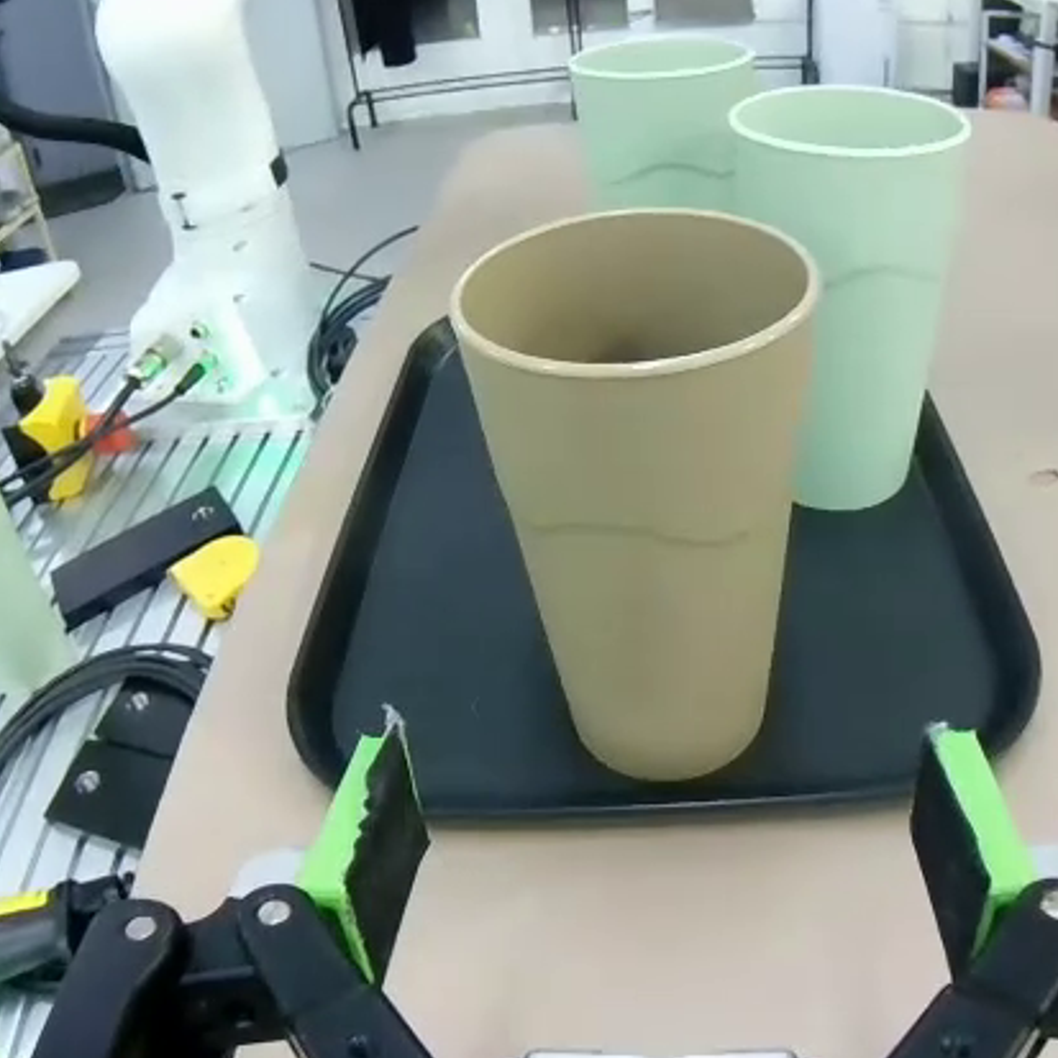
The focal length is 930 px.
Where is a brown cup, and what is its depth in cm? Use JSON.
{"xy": [605, 375], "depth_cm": 17.9}
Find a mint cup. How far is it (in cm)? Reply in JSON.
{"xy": [851, 170], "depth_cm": 27.7}
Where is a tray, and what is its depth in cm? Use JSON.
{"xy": [908, 636], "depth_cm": 32.2}
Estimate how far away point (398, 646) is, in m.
0.334
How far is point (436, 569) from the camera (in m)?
0.366
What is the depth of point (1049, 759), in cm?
28.3
